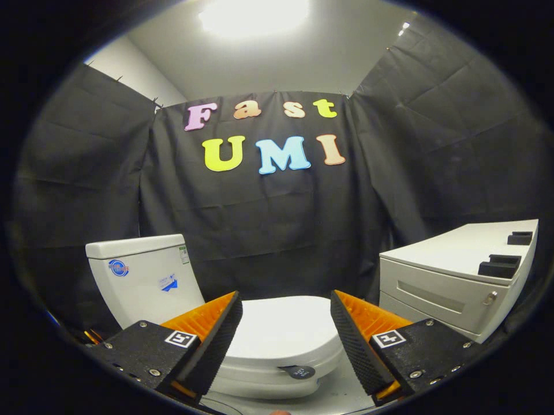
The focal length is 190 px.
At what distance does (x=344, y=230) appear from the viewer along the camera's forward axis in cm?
117.2

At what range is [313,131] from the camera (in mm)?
1389

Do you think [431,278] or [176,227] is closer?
[431,278]

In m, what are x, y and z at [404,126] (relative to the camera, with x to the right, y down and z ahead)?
(0.744, -0.571, 0.838)

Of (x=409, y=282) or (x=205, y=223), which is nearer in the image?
(x=409, y=282)

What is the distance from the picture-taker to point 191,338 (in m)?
0.07

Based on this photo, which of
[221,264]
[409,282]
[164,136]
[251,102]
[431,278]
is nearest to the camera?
[431,278]

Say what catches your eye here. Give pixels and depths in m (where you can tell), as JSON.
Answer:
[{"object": "tank", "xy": [145, 279], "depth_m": 0.362}, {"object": "toilet lid", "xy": [280, 328]}, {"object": "white cabinet", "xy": [453, 276]}]

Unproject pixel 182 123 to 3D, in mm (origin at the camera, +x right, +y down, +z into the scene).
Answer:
(-849, -855, 1374)

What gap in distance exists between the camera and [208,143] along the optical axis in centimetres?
132.2

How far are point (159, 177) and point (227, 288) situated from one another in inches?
39.49

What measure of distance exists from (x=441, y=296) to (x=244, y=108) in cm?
184.2

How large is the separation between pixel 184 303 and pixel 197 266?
0.67 meters

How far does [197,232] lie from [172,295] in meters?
0.74

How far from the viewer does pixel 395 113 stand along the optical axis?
2.907 ft

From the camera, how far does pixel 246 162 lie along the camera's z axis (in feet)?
4.22

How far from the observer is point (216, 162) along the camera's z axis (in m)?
1.28

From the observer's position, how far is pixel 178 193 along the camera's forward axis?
118.8 centimetres
